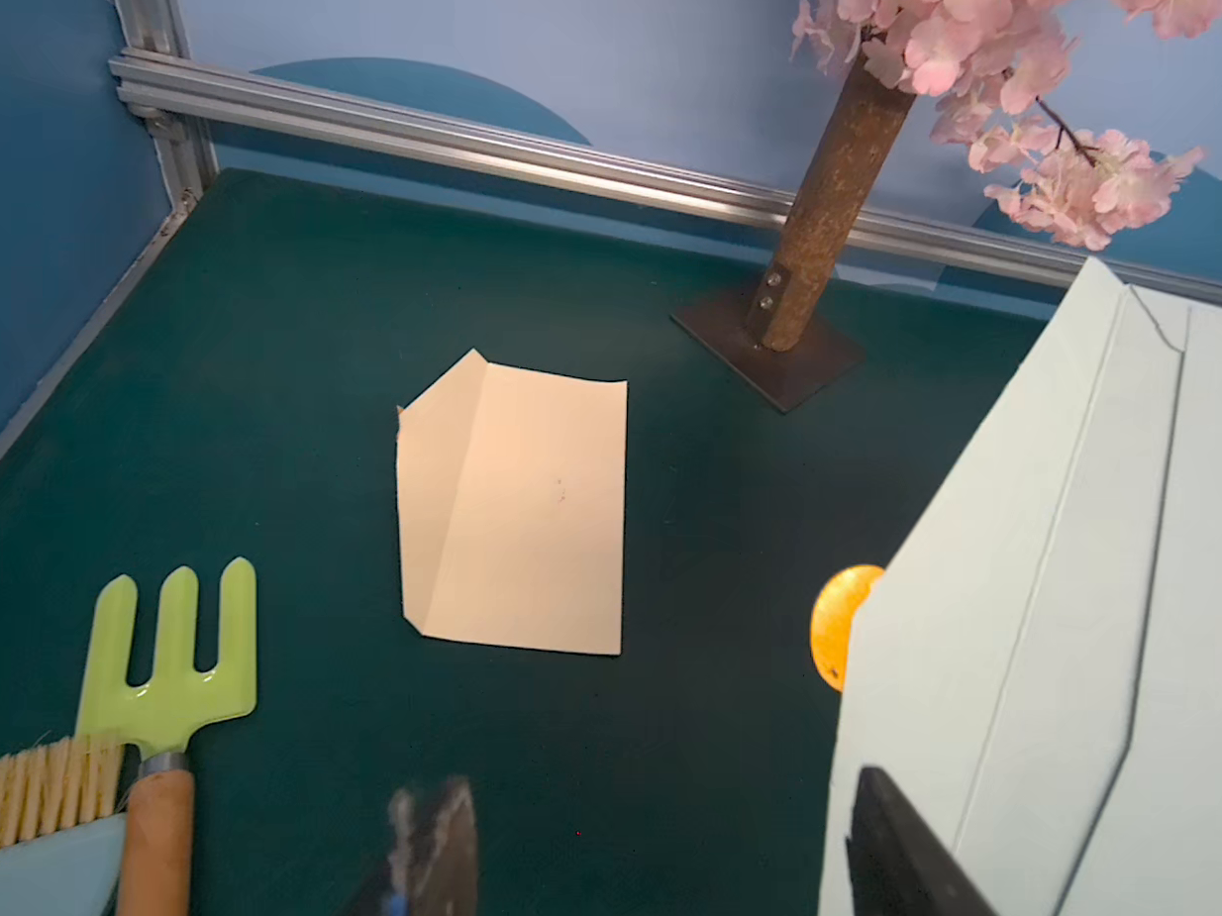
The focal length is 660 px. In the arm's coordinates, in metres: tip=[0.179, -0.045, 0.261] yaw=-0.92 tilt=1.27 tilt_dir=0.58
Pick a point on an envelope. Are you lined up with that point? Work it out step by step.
Envelope: pixel (1219, 635)
Going straight down, the gripper lands: below the image
Error right in the image ≈ 0.135 m
Error up in the image ≈ 0.042 m
Image right, in the arm's axes = (cos(yaw), sin(yaw)) = (cos(-0.92), sin(-0.92)) = (0.606, -0.796)
Image up, in the arm's axes = (-sin(yaw), cos(yaw)) = (0.796, 0.606)
Move = error right × image right + error up × image up = 0.135 × (0.606, -0.796) + 0.042 × (0.796, 0.606) = (0.115, -0.082) m
New position = tip + move = (0.179, -0.045) + (0.115, -0.082) = (0.294, -0.127) m
Distance to move = √(0.115² + (-0.082)²) = 0.141 m
Lined up (within 0.02 m)? 0.141 ≥ 0.02, so no
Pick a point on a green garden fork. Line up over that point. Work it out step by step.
Green garden fork: pixel (168, 664)
Going straight down, the gripper lands: below the image
Error right in the image ≈ -0.183 m
Error up in the image ≈ 0.116 m
Image right, in the arm's axes = (cos(yaw), sin(yaw)) = (cos(-0.92), sin(-0.92)) = (0.606, -0.796)
Image up, in the arm's axes = (-sin(yaw), cos(yaw)) = (0.796, 0.606)
Move = error right × image right + error up × image up = -0.183 × (0.606, -0.796) + 0.116 × (0.796, 0.606) = (-0.019, 0.216) m
New position = tip + move = (0.179, -0.045) + (-0.019, 0.216) = (0.160, 0.171) m
Distance to move = √((-0.019)² + 0.216²) = 0.217 m
Lined up before moving (within 0.02 m)? 0.217 ≥ 0.02, so no
